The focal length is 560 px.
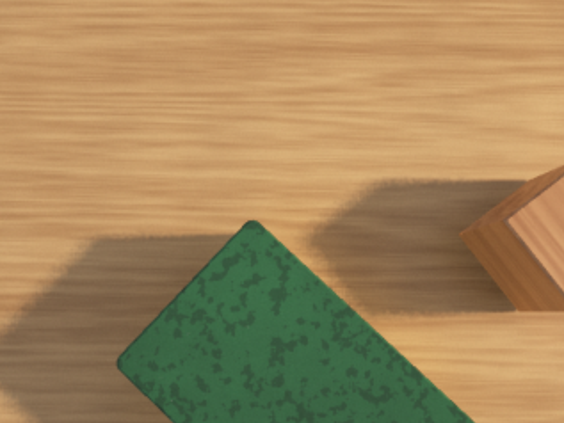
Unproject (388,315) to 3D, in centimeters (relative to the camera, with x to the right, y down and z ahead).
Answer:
(4.6, 4.5, 24.5)

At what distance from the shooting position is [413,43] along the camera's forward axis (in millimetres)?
268

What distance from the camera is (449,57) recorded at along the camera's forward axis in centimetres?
26.8

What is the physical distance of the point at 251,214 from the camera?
24.7 cm

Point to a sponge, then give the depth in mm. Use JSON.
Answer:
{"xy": [298, 400], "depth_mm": 198}

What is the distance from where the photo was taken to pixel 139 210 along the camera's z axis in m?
0.242

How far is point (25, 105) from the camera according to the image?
246mm

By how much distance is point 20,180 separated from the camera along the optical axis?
24.0cm

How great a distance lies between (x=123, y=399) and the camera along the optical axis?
228 millimetres

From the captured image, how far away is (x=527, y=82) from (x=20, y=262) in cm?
24.0

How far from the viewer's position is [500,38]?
272 millimetres

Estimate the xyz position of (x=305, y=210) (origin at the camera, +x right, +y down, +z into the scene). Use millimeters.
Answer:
(10, 0, 249)

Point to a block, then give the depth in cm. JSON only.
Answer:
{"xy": [559, 239], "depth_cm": 21.3}
